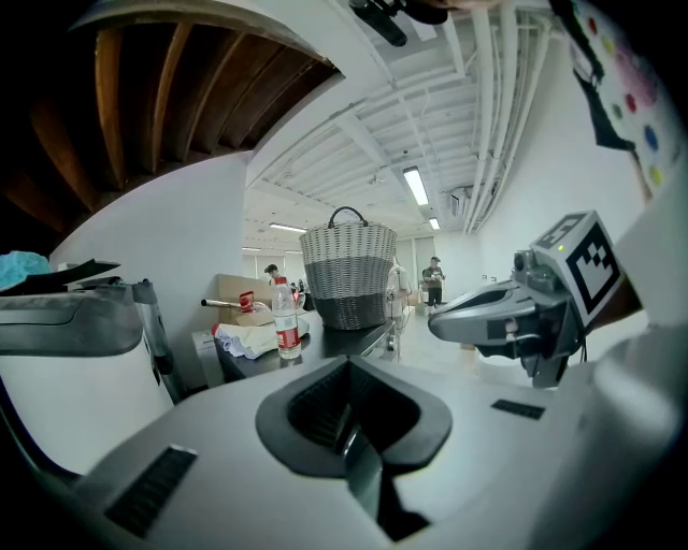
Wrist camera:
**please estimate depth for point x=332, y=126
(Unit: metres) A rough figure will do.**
1.37 m

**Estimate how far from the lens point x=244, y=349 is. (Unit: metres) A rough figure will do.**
0.42 m

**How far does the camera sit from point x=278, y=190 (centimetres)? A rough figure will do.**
253 cm

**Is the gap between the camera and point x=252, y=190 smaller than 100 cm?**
no

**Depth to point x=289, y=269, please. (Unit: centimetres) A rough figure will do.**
501 cm

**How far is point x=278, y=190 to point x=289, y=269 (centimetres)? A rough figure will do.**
285 cm

